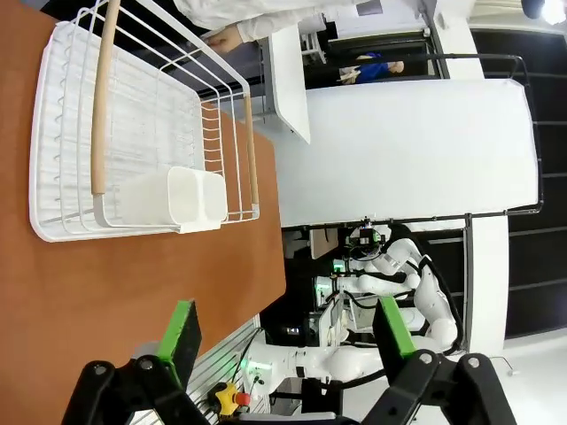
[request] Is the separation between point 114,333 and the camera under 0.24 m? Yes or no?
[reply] No.
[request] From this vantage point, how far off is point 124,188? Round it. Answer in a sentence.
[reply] The z-distance from the camera to point 124,188 is 0.42 m.
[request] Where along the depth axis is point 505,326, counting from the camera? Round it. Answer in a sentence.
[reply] The distance between the lens and point 505,326 is 3.60 m.
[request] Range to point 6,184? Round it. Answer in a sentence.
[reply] The scene depth at point 6,184 is 0.27 m.
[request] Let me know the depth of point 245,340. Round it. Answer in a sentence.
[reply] In this image, the depth of point 245,340 is roughly 1.05 m.
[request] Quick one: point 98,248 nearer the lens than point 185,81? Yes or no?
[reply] Yes.
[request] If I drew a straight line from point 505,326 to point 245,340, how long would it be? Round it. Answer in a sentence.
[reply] Point 245,340 lies at a distance from point 505,326 of about 4.31 m.
